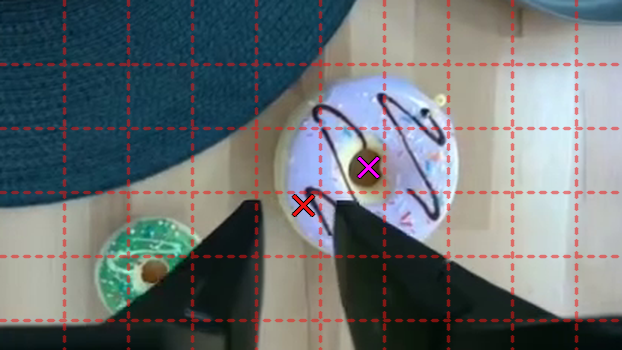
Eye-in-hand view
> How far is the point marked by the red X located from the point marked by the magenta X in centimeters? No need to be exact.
4 centimeters
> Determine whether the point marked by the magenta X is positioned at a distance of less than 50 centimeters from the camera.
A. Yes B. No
A
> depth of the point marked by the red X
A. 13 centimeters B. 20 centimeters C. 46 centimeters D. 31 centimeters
B
